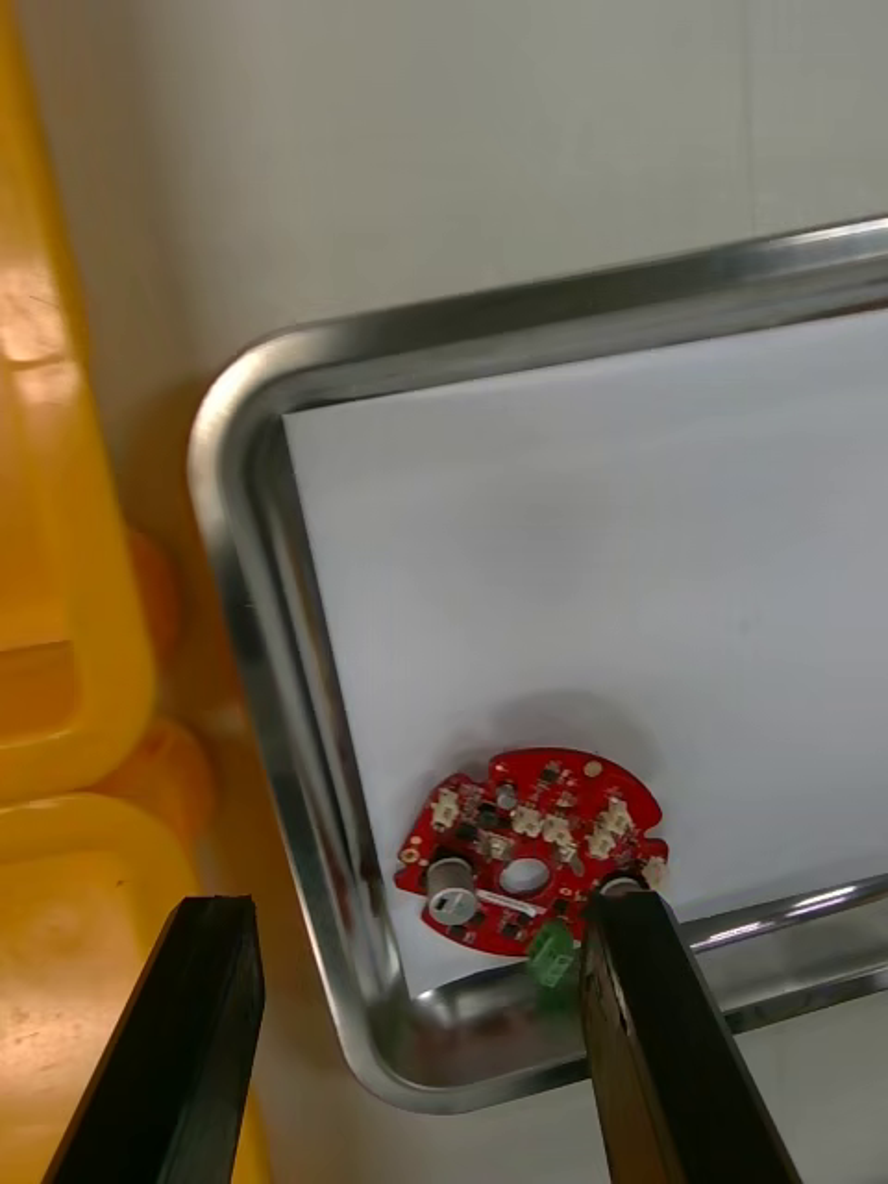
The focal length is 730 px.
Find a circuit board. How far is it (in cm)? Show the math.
Location: (530, 840)
Endpoints: (435, 931), (623, 769)
Apparent size = sqrt((623 - 435)^2 + (931 - 769)^2) = 248 px
Physical size ≈ 9.0 cm
Depth = focal length * physical size / apparent size = 730 * 9.0 / 248 = 26.5 cm
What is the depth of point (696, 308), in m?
0.21
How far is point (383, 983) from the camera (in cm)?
24.9
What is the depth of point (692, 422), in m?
0.24
